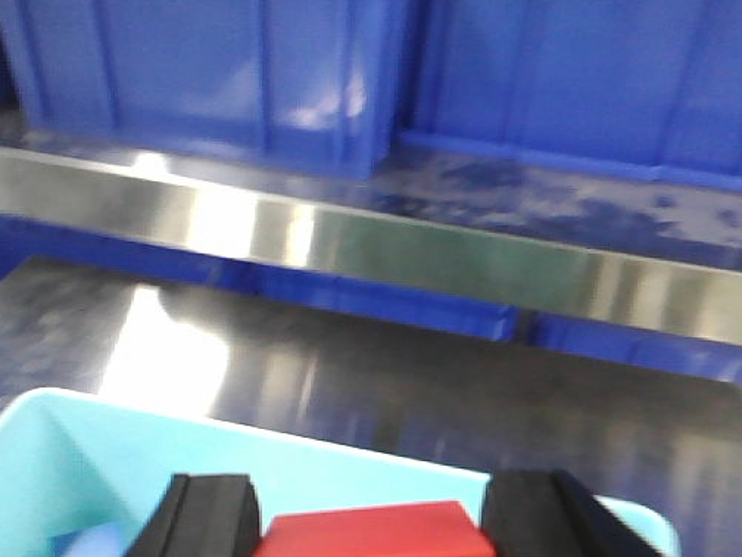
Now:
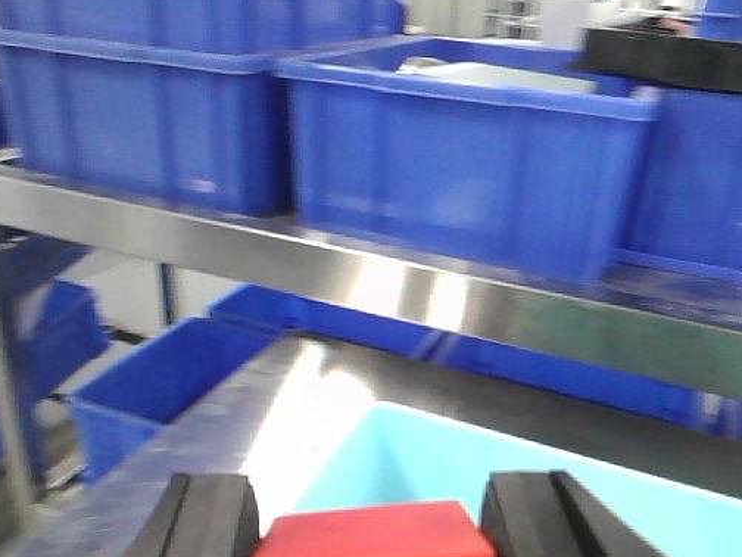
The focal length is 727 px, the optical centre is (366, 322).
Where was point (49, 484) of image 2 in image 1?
out of view
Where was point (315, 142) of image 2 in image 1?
[20, 22]
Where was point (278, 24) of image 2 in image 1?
out of view
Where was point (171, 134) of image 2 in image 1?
out of view
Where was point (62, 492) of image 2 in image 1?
out of view
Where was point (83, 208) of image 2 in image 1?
out of view
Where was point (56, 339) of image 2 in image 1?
out of view
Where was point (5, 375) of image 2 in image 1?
out of view
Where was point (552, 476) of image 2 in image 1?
on the gripper
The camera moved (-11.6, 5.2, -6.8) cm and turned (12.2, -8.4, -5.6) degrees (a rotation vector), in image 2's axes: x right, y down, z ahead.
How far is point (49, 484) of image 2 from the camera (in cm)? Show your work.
Same point in image 1: out of view, so can't triangulate
Estimated depth: about 107.0 cm
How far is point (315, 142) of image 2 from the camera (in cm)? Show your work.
Same point in image 1: (20, 22)
Lens distortion: small
With the camera's turn undone = (20, 22) rotated by (-12.2, 8.4, 5.6) degrees = (180, 178)
Shift in x = 180 - 315 = -135 px
Pixels from centre = 180 - 366 = -186 px
Depth = (focal length * move right - pixels from centre * move ahead) / shift = (727 * (-11.6) - (-186) * (-6.8)) / (-135) = (-8433.2 - 1264.8) / (-135) = -9698 / (-135) = 71.8 cm
